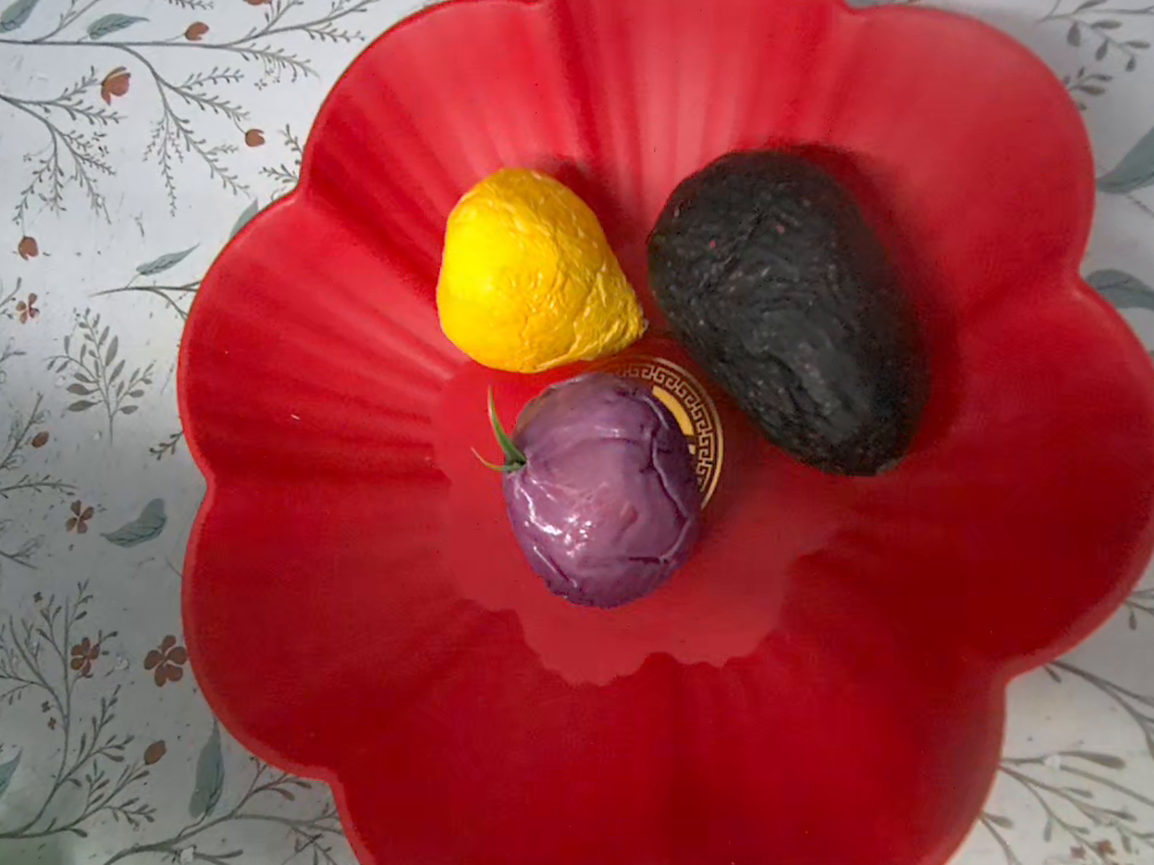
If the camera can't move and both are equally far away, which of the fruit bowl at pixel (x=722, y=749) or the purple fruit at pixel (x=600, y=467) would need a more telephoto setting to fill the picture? the purple fruit
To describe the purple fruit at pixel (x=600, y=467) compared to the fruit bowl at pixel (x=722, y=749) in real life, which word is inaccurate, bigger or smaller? bigger
